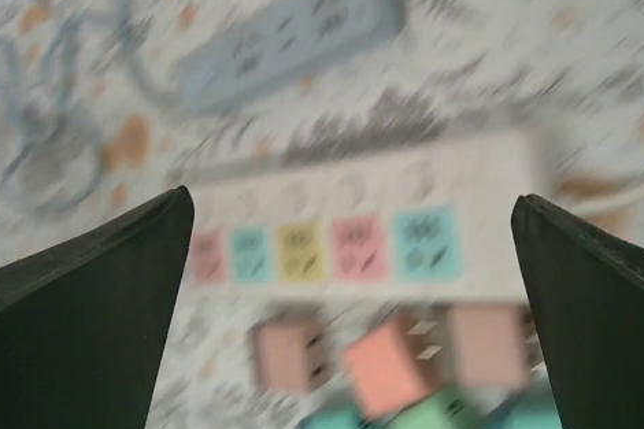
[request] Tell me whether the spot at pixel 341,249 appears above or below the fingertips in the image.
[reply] Below.
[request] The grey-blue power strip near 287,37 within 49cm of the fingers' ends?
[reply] Yes.
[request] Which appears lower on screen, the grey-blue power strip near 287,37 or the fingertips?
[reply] The fingertips.
